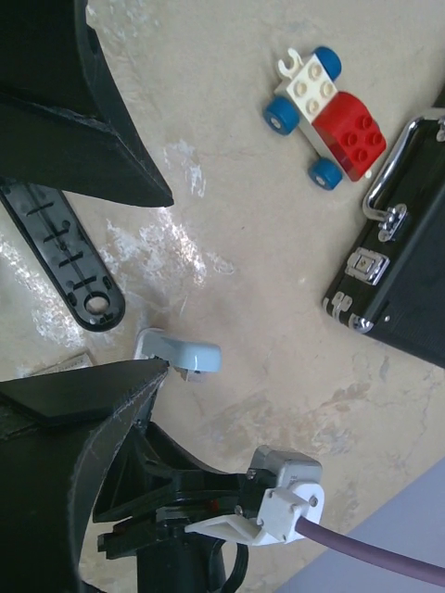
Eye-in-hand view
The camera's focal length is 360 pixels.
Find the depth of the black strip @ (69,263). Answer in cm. 27.2
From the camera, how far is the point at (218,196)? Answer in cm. 29.6
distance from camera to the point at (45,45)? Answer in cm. 5.4
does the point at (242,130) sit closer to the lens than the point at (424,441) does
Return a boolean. true
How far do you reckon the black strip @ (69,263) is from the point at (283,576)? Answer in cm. 60.4
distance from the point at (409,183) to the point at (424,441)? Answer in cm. 43.6
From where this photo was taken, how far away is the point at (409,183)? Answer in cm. 32.1
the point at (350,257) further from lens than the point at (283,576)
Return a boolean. false
